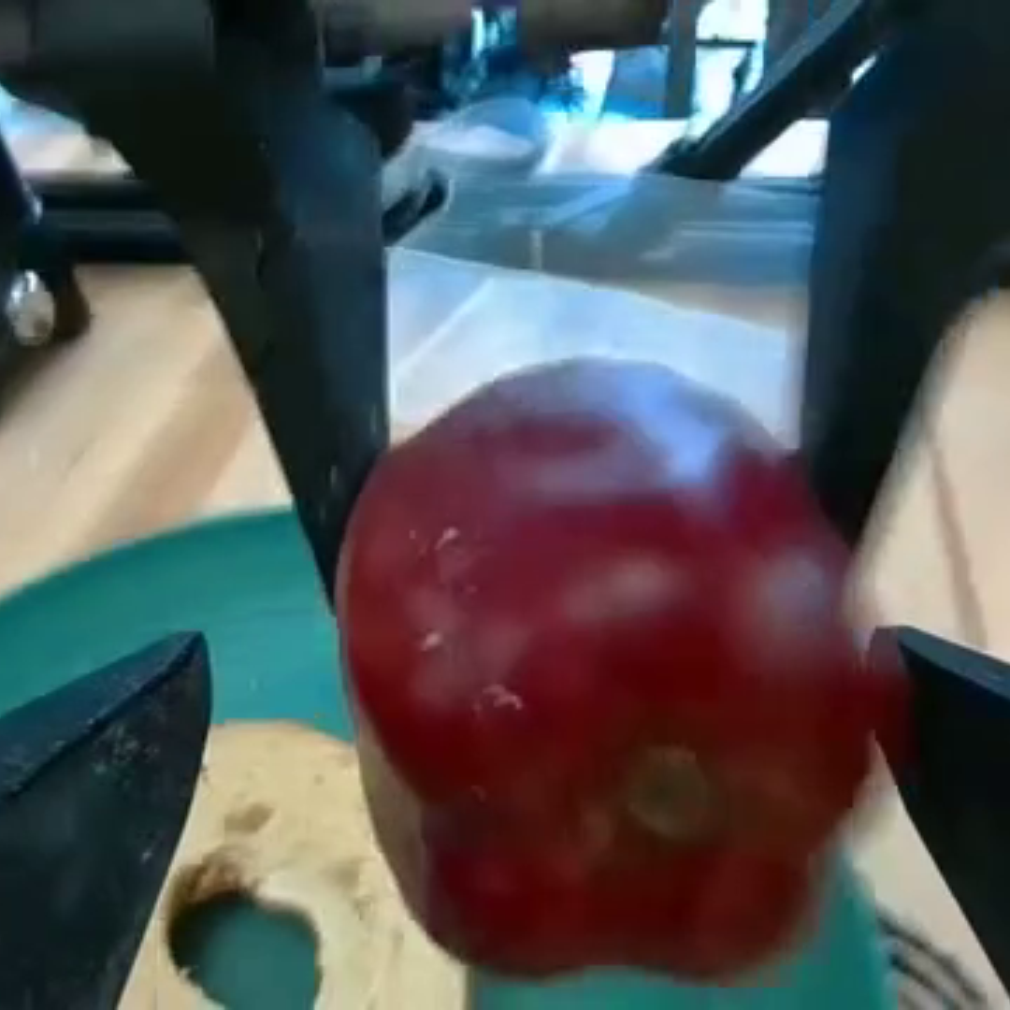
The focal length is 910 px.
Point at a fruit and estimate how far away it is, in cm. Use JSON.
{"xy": [627, 699], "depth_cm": 8.4}
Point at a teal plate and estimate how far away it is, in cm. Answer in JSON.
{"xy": [214, 579], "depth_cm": 26.9}
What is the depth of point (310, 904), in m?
0.194
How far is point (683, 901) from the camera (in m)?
0.090
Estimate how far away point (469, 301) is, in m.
0.442
